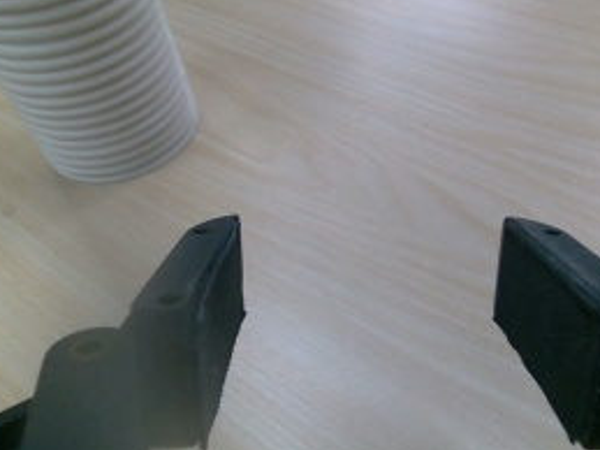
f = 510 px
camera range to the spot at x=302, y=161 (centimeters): 22
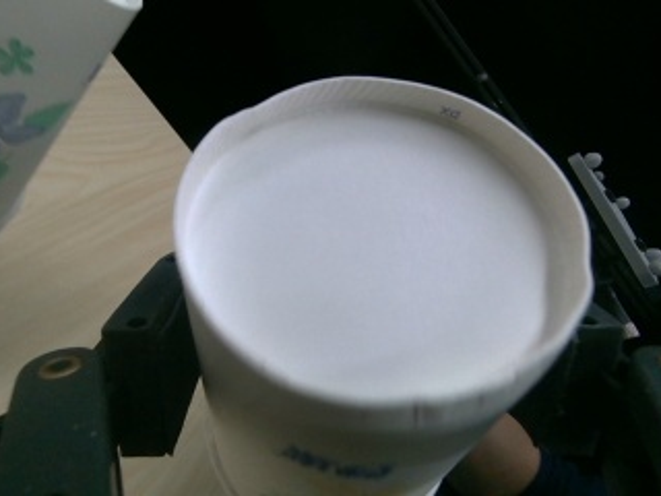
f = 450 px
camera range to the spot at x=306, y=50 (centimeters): 95
